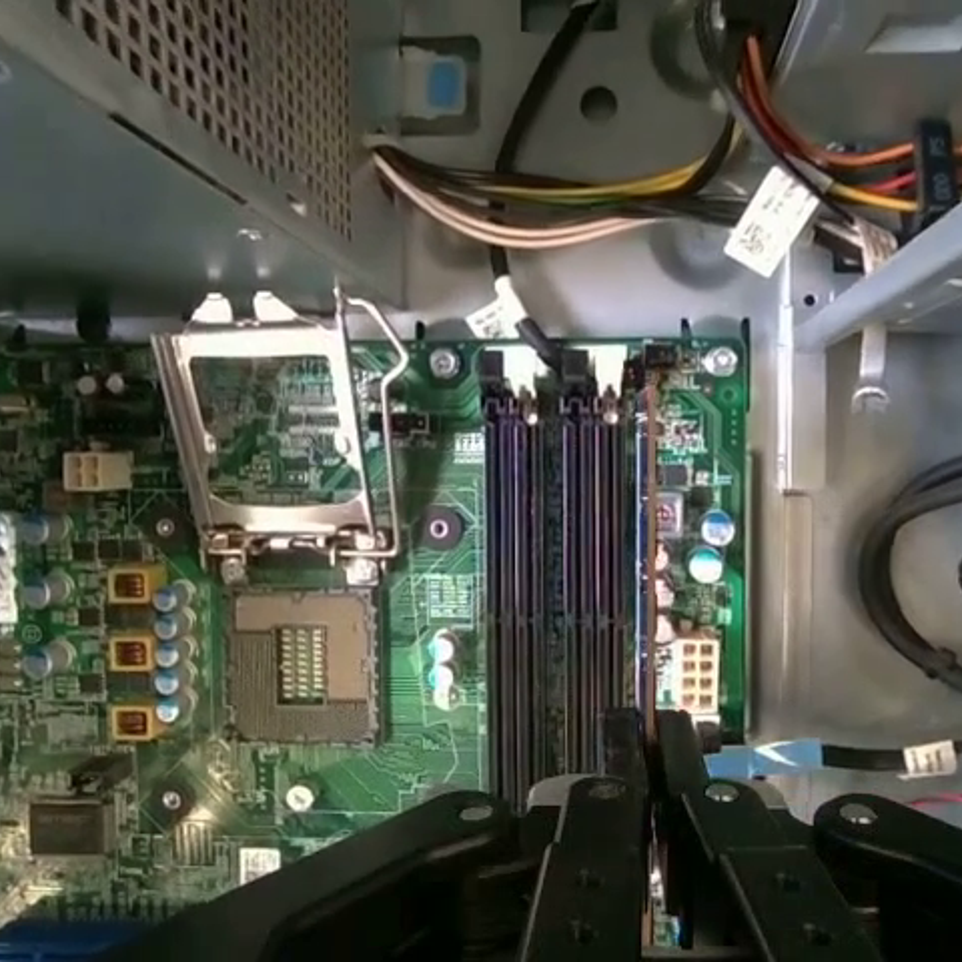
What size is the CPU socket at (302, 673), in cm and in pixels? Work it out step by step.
True span: about 3.9 cm
Edge pixels: (302, 594), (302, 740)
Span in the image = 740 - 594 = 146 px
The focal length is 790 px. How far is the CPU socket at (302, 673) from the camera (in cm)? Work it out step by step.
Distance from the camera = focal length * true span / span in the image = 790 * 3.9 / 146 = 21.1 cm
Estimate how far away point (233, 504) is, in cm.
20.5
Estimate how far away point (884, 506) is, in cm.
21.9
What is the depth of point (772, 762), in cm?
19.3
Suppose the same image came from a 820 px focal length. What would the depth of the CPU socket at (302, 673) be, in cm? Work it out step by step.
Distance from the camera = focal length * true span / span in the image = 820 * 3.9 / 146 = 21.9 cm
